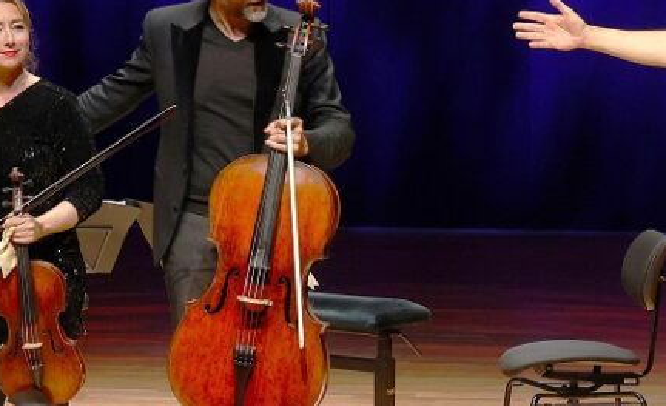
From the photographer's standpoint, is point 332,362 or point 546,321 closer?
point 332,362

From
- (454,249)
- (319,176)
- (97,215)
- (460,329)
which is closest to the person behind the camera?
(319,176)

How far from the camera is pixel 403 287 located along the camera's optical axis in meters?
18.1

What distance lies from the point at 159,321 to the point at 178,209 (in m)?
8.14

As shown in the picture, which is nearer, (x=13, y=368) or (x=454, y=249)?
(x=13, y=368)

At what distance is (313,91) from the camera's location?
829cm

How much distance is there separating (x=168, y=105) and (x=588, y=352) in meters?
1.77

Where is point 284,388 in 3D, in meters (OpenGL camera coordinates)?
(-0.10, -0.37, -7.64)

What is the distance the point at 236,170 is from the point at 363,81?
15.3 metres

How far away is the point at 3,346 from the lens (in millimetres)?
8094

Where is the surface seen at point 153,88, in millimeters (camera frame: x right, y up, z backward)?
(-405, 257, -8648)

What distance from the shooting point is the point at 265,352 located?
25.0 ft

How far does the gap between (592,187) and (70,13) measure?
3363mm

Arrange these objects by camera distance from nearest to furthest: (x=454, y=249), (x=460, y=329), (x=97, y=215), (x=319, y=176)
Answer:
1. (x=319, y=176)
2. (x=97, y=215)
3. (x=460, y=329)
4. (x=454, y=249)

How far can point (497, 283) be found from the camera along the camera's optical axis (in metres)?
18.6

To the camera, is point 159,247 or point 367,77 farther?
point 367,77

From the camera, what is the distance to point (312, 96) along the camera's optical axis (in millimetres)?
8291

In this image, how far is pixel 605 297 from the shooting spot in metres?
17.6

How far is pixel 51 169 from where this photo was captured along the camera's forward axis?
8.32 meters

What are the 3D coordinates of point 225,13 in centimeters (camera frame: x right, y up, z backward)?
(-23, 41, -828)

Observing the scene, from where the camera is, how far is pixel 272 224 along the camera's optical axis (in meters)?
7.52

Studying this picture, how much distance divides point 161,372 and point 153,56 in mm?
5543

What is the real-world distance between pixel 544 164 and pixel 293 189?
15494 mm
